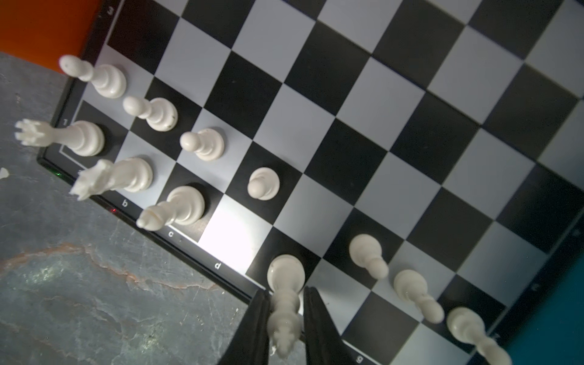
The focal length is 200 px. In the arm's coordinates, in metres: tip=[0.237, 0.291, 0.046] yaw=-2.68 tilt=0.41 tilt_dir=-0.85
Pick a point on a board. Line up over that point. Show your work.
Board: pixel (379, 133)
Spot straight below the gripper: (283, 298)
Error right in the picture ≈ 0.047 m
Error up in the picture ≈ 0.073 m
Picture right, in the arm's axes = (cos(yaw), sin(yaw)) = (cos(-2.68), sin(-2.68)) = (-0.895, -0.445)
Picture up, in the arm's axes = (-sin(yaw), cos(yaw)) = (0.445, -0.895)
Move = error right × picture right + error up × picture up = 0.047 × (-0.895, -0.445) + 0.073 × (0.445, -0.895) = (-0.010, -0.086) m
New position = tip + move = (0.237, 0.291) + (-0.010, -0.086) = (0.227, 0.205) m
Length of the move = √((-0.010)² + (-0.086)²) = 0.087 m
Lined up before the move (within 0.02 m)? 0.087 ≥ 0.02, so no
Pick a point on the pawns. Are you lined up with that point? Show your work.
Pawns: pixel (368, 253)
Spot straight below the gripper: (283, 298)
Error right in the picture ≈ 0.041 m
Error up in the picture ≈ 0.017 m
Picture right, in the arm's axes = (cos(yaw), sin(yaw)) = (cos(-2.68), sin(-2.68)) = (-0.895, -0.445)
Picture up, in the arm's axes = (-sin(yaw), cos(yaw)) = (0.445, -0.895)
Move = error right × picture right + error up × picture up = 0.041 × (-0.895, -0.445) + 0.017 × (0.445, -0.895) = (-0.029, -0.033) m
New position = tip + move = (0.237, 0.291) + (-0.029, -0.033) = (0.208, 0.258) m
Length of the move = √((-0.029)² + (-0.033)²) = 0.044 m
Lined up (within 0.02 m)? 0.044 ≥ 0.02, so no
